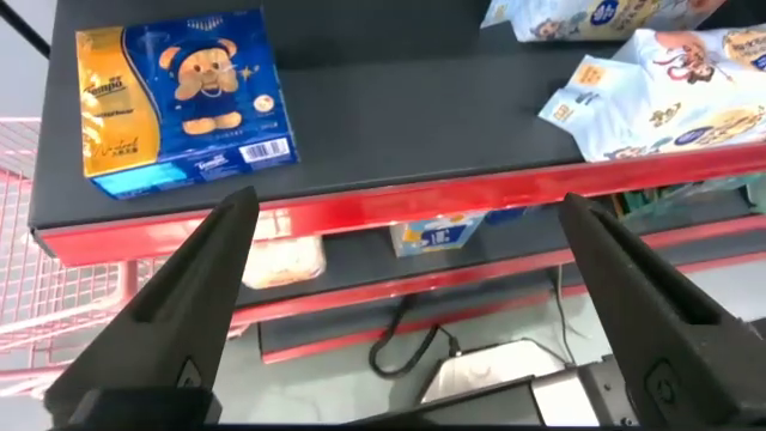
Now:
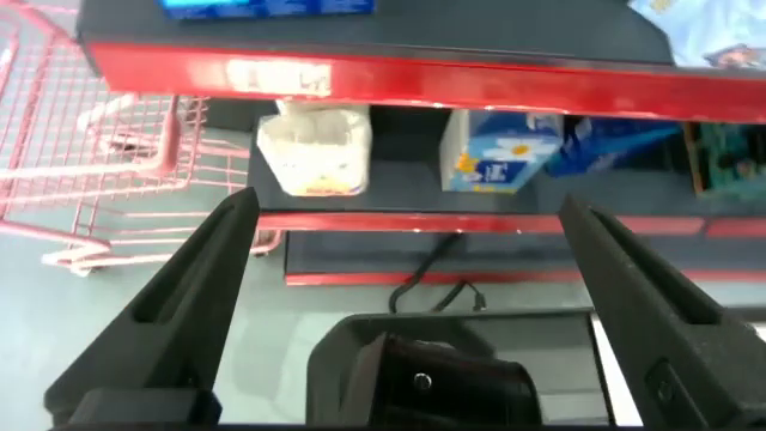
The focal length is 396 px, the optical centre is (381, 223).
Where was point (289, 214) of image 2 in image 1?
[257, 307]
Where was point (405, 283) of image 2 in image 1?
[380, 338]
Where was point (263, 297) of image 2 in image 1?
[244, 378]
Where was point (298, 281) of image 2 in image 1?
[275, 358]
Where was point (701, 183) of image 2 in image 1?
[622, 210]
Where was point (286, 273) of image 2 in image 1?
[263, 353]
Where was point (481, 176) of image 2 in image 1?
[428, 241]
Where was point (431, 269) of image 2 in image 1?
[403, 321]
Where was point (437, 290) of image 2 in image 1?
[412, 337]
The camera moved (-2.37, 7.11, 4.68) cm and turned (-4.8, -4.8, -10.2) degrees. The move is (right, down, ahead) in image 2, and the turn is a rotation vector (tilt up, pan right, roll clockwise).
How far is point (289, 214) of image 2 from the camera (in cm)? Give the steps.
In image 1: (257, 307)
Lens distortion: small
With the camera's turn undone = (257, 307) rotated by (4.8, 4.8, 10.2) degrees = (284, 252)
Disparity in y = 252 - 214 = 38 px
Pixels from centre = 252 - 223 = 29 px
Depth = (focal length × move down - pixels from centre × move ahead) / disparity = (396 × 7.11 - 29 × 4.68) / 38 = (2815.56 - 135.72) / 38 = 2679.84 / 38 = 70.5 cm
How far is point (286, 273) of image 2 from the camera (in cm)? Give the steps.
In image 1: (263, 353)
Lens distortion: small
With the camera's turn undone = (263, 353) rotated by (4.8, 4.8, 10.2) degrees = (283, 296)
Disparity in y = 296 - 273 = 23 px
Pixels from centre = 296 - 223 = 73 px
Depth = (focal length × move down - pixels from centre × move ahead) / disparity = (396 × 7.11 - 73 × 4.68) / 23 = (2815.56 - 341.64) / 23 = 2473.92 / 23 = 107.6 cm
